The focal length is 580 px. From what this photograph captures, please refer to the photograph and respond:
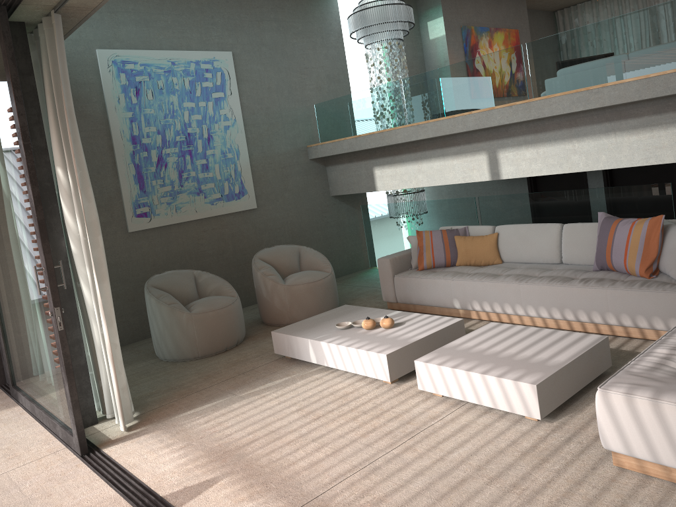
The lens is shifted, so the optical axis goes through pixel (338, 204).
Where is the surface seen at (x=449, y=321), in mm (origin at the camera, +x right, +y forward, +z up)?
(892, 4677, -935)

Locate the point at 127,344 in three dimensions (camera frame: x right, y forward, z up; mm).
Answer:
(-2350, 6499, -1564)

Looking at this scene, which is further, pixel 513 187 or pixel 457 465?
pixel 513 187

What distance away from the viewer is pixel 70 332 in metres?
4.22

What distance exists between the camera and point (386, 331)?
4.67 metres

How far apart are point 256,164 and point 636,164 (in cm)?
451

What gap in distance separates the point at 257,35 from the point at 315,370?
15.9ft

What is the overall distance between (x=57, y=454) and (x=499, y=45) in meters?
9.44

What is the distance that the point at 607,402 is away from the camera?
2.69m

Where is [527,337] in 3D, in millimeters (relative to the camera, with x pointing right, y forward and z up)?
(1305, 4024, -914)

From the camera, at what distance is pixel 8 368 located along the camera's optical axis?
520cm

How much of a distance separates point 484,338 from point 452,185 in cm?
501

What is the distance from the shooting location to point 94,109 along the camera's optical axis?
6.39m

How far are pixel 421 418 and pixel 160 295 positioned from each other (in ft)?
10.1

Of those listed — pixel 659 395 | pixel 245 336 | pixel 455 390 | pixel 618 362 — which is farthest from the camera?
pixel 245 336

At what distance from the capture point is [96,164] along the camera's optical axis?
20.9 ft

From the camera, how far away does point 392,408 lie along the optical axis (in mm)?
3798

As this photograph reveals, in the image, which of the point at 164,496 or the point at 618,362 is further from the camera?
the point at 618,362

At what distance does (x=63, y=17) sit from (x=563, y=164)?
460 centimetres

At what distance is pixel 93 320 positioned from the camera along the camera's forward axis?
4281 millimetres

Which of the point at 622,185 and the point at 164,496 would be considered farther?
the point at 622,185

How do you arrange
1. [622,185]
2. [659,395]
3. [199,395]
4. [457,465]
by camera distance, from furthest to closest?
[622,185] → [199,395] → [457,465] → [659,395]

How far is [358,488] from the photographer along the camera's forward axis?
2.92 m
